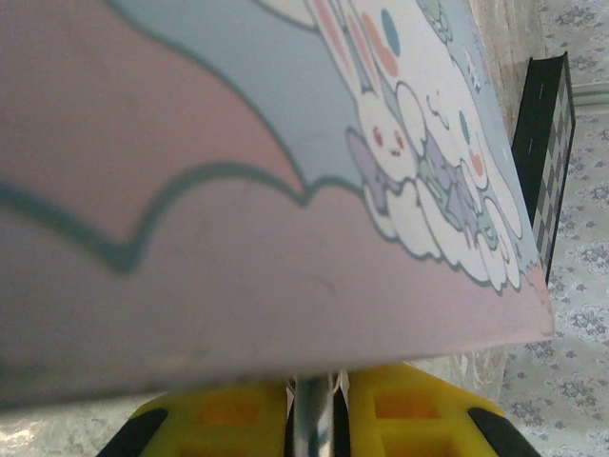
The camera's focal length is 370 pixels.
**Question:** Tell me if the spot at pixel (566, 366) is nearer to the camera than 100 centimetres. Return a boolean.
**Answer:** true

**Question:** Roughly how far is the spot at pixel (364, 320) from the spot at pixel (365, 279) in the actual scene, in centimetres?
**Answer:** 0.7 centimetres

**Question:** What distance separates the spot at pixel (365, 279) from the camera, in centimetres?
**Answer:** 6.6 centimetres

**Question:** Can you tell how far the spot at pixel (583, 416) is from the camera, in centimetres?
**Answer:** 59.2 centimetres

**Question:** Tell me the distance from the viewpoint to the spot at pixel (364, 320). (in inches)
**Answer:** 2.5 inches

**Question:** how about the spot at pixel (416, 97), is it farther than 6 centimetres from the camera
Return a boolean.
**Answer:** true

